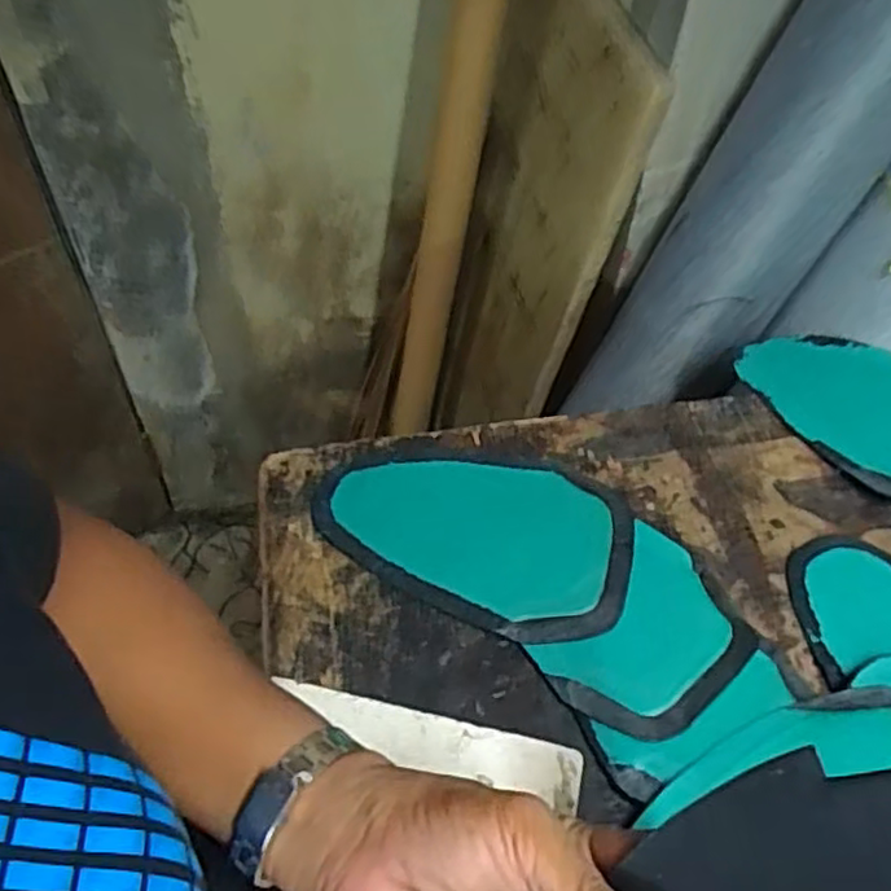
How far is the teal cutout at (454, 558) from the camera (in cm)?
44.4
